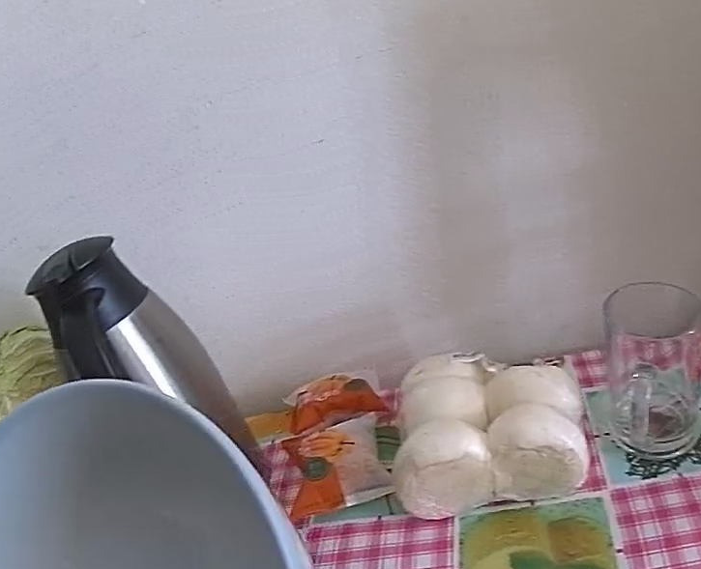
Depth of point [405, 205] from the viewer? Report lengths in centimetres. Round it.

~56 cm

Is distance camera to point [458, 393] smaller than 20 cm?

No

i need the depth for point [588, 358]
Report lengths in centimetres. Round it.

~56 cm

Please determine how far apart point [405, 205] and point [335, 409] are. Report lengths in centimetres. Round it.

~20 cm

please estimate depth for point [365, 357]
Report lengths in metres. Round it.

~0.64 m

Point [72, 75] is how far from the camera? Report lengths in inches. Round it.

~20 in

